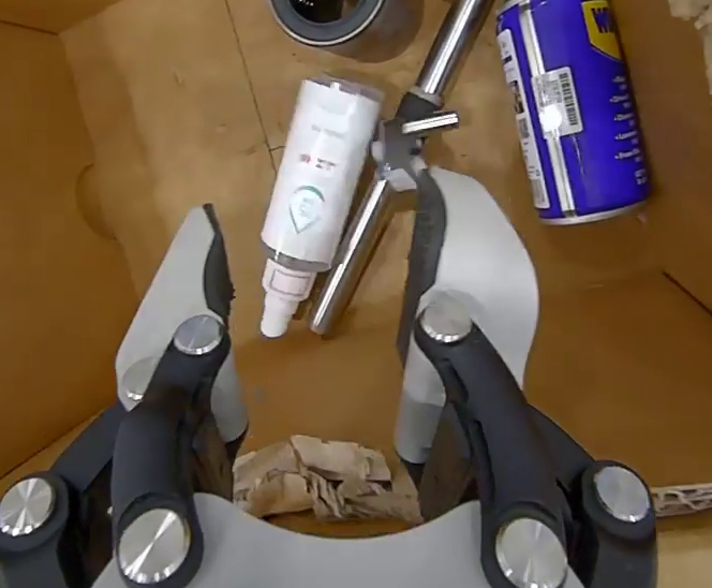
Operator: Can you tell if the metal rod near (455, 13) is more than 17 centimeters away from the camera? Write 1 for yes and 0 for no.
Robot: 1
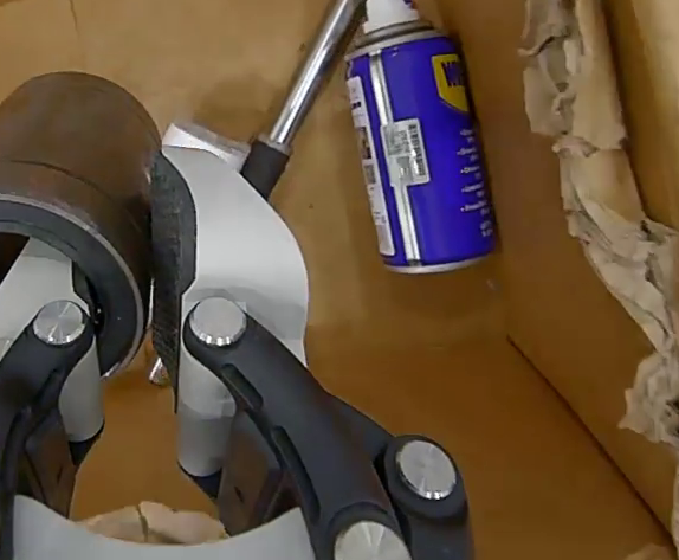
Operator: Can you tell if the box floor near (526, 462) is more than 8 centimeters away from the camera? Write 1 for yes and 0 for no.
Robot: 1
